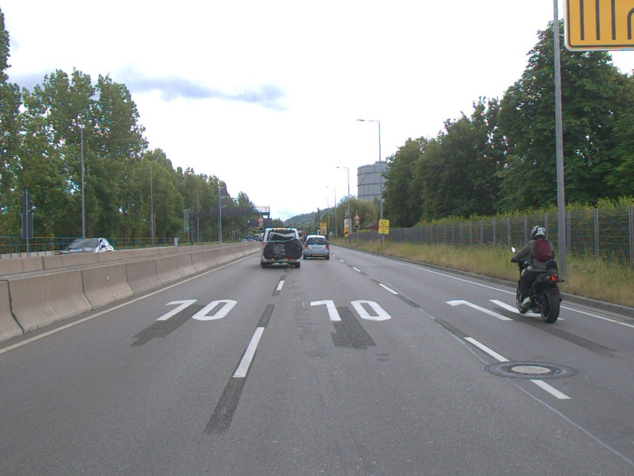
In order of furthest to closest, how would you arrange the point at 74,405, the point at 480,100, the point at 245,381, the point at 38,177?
the point at 480,100, the point at 38,177, the point at 245,381, the point at 74,405

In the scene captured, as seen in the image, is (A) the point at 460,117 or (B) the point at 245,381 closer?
(B) the point at 245,381

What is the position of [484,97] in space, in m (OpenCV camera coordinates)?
(17.21, -13.69, 69.05)

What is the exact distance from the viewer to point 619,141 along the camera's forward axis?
40985mm

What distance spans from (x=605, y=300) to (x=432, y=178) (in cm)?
5812

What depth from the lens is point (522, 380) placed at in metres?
7.28

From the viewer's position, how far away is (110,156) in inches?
3009

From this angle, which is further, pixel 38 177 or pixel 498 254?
pixel 38 177

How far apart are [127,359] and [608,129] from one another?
39070 millimetres

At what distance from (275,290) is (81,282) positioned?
6573 mm

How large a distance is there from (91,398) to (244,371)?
188cm

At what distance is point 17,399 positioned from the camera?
256 inches

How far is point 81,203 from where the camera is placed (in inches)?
3146

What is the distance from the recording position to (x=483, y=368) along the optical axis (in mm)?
7893

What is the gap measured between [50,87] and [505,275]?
67.9 meters

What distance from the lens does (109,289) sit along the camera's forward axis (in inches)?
621

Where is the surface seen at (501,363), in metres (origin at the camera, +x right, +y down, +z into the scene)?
(2.24, 1.45, 8.20)

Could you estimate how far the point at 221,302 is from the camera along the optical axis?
1583 centimetres

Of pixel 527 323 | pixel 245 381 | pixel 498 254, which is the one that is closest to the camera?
pixel 245 381

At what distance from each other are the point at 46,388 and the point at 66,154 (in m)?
72.0

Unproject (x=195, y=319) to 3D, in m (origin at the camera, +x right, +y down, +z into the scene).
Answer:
(-2.24, 1.43, 12.65)

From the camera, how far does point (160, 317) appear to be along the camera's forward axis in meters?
13.0

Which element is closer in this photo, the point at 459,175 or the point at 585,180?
the point at 585,180
